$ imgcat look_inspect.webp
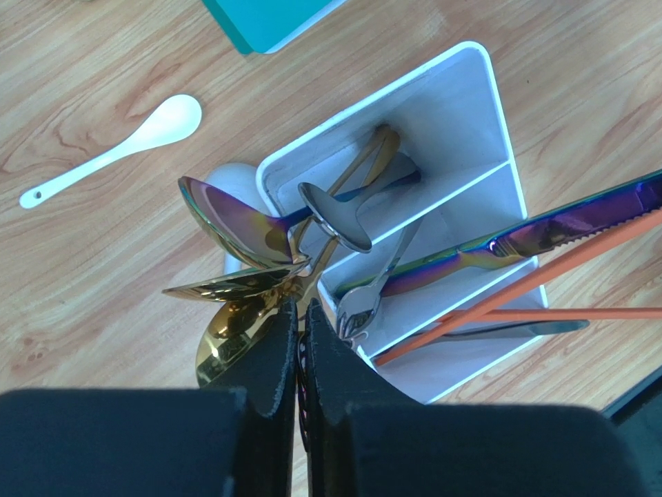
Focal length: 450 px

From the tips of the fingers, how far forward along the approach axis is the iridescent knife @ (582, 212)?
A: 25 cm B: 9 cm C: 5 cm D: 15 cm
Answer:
C
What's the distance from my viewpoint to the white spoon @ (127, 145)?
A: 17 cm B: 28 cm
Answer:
B
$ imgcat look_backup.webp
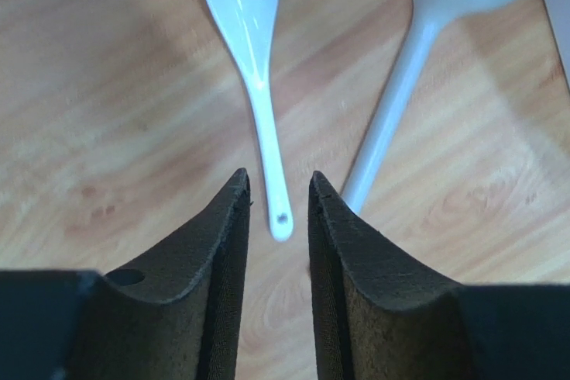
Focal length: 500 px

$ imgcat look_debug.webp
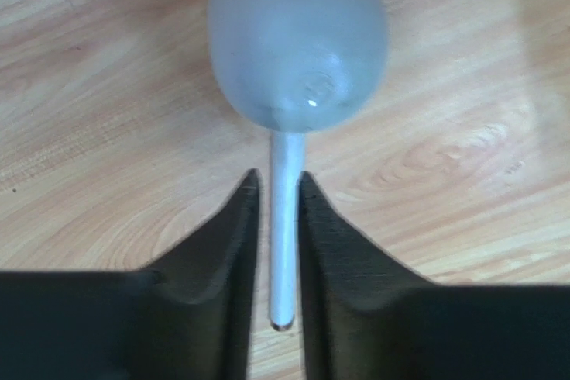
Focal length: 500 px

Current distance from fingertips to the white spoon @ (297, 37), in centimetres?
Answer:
5 cm.
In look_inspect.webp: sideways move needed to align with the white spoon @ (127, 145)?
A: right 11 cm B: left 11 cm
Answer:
B
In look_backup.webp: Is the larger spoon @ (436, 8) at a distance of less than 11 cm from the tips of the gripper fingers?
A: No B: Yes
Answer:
B
